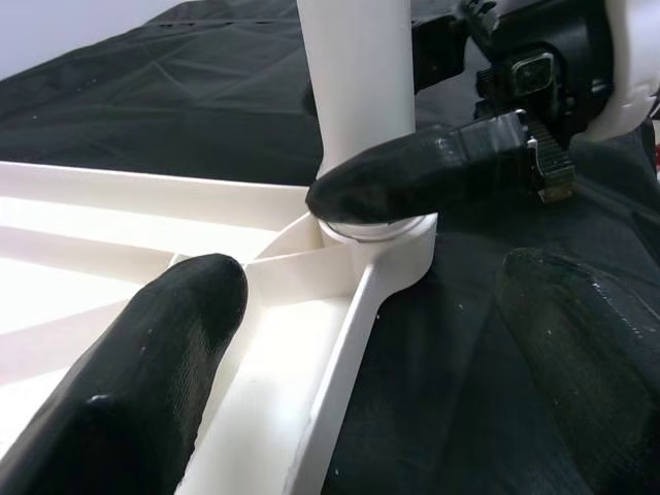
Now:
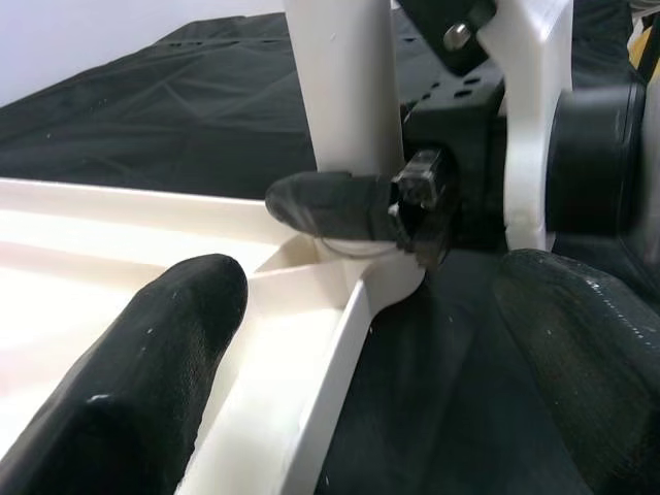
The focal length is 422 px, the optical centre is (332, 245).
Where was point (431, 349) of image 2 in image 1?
[441, 336]
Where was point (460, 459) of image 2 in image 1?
[474, 449]
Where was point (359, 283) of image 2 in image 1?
[368, 268]
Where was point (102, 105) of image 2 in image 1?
[91, 86]
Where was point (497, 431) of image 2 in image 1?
[512, 420]
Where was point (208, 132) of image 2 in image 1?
[204, 114]
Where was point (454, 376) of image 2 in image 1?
[466, 364]
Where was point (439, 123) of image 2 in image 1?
moved
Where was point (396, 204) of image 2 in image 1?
moved
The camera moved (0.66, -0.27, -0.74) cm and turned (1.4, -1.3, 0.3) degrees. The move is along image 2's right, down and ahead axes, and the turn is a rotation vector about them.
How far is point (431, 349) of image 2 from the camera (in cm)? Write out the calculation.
Same point in image 1: (441, 336)
Lens distortion: small
With the camera's turn undone = (441, 336) rotated by (-1.4, 1.3, -0.3) degrees = (452, 347)
Parallax in x = 452 - 431 = 21 px
Pixels from centre = 452 - 332 = 120 px
Depth = (focal length * move right - pixels from centre * move ahead) / parallax = (422 * 0.66 - 120 * (-0.74)) / 21 = (278.52 - (-88.8)) / 21 = 367.32 / 21 = 17.5 cm
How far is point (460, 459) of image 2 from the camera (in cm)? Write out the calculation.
Same point in image 1: (474, 449)
Lens distortion: small
With the camera's turn undone = (474, 449) rotated by (-1.4, 1.3, -0.3) degrees = (488, 463)
Parallax in x = 488 - 460 = 28 px
Pixels from centre = 488 - 332 = 156 px
Depth = (focal length * move right - pixels from centre * move ahead) / parallax = (422 * 0.66 - 156 * (-0.74)) / 28 = (278.52 - (-115.44)) / 28 = 393.96 / 28 = 14.1 cm
